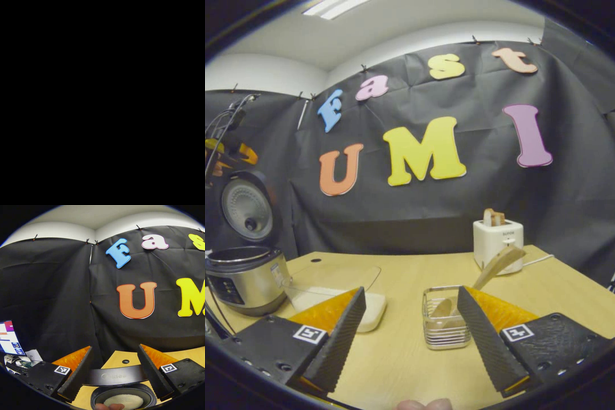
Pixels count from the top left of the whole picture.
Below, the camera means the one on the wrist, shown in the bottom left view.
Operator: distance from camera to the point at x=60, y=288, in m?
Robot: ~0.699 m
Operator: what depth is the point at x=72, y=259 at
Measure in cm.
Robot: ~72.0 cm
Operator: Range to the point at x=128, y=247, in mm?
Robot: ~581 mm
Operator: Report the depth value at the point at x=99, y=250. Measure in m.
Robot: ~0.781 m
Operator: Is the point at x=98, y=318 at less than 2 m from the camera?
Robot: Yes
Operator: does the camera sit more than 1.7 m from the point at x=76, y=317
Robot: No
